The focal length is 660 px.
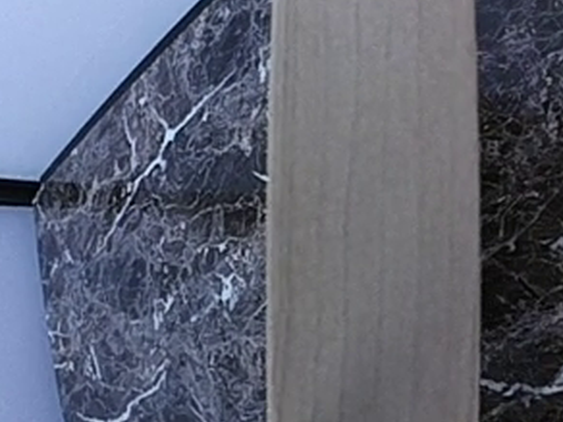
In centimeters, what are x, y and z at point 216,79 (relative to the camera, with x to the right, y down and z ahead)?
(-5.4, -10.8, 53.8)

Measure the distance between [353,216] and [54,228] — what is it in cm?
77.6

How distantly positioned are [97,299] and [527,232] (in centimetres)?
50.0

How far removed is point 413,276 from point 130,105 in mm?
613

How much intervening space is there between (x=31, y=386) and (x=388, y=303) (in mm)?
840

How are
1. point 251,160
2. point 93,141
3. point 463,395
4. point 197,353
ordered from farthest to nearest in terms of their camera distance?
1. point 93,141
2. point 197,353
3. point 251,160
4. point 463,395

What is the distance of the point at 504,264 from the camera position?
334 millimetres

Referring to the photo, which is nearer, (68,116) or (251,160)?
(251,160)

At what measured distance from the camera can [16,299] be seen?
844 mm

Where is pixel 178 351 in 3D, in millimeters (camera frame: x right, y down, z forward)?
(-92, 123, 568)

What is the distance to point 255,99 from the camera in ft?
1.637

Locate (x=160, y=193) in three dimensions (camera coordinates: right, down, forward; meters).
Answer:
(-0.110, -0.016, 0.596)

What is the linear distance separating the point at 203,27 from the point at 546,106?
1.096 ft

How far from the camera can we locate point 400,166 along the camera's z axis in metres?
0.076

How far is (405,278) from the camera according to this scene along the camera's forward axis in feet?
0.244

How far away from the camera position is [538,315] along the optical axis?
316 millimetres

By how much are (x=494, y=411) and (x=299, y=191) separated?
30.0cm

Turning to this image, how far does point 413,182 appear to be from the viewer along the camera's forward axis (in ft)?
0.247

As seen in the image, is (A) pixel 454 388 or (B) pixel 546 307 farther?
(B) pixel 546 307

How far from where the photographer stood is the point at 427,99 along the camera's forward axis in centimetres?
7.6

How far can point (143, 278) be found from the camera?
0.617 m

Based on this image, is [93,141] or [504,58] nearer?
[504,58]

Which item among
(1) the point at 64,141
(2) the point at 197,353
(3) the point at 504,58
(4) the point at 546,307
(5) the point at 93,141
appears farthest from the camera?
(1) the point at 64,141
